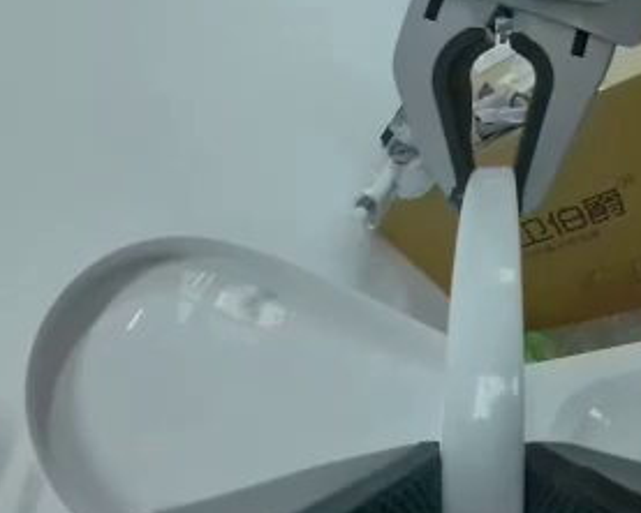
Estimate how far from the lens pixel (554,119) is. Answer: 5 inches.
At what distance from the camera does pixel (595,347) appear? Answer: 27 inches.
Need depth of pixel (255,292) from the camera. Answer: 18 inches.
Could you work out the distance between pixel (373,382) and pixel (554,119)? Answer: 16 inches.
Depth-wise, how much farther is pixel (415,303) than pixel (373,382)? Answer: 16 inches.
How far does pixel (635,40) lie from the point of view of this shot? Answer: 4 inches.
